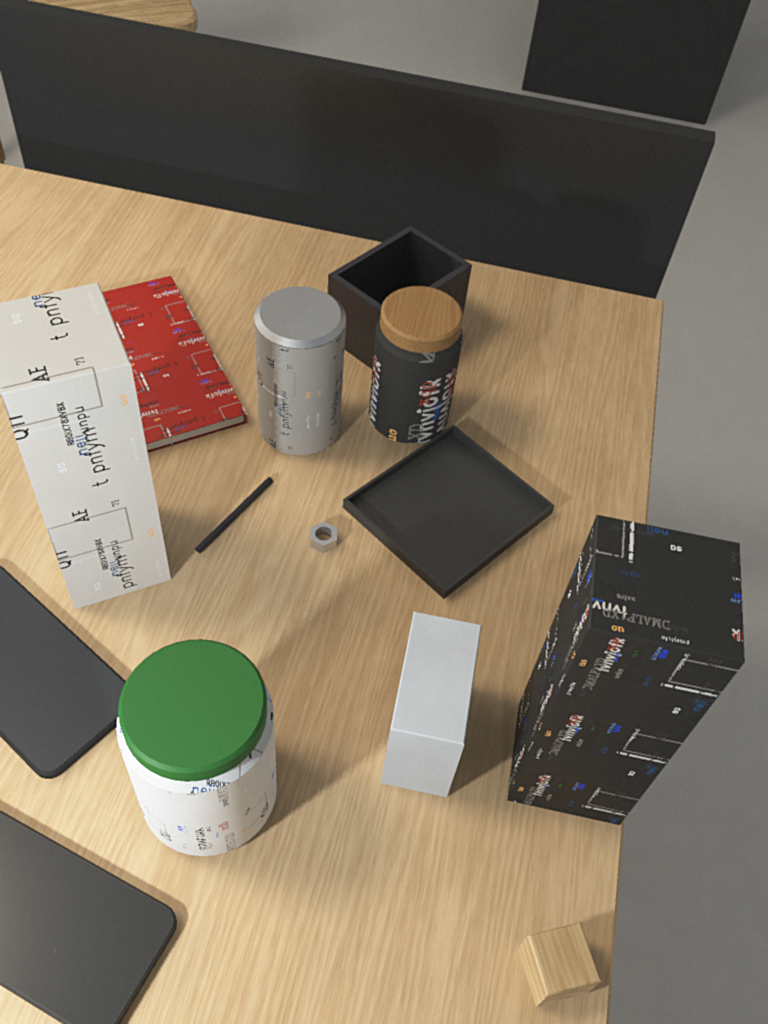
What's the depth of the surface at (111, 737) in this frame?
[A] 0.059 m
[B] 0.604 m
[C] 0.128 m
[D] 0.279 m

[B] 0.604 m

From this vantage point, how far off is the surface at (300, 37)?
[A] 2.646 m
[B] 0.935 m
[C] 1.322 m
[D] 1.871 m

[A] 2.646 m

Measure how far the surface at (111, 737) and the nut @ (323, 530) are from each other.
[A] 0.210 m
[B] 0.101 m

[A] 0.210 m

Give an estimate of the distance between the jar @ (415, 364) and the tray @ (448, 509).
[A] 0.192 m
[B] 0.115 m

[B] 0.115 m

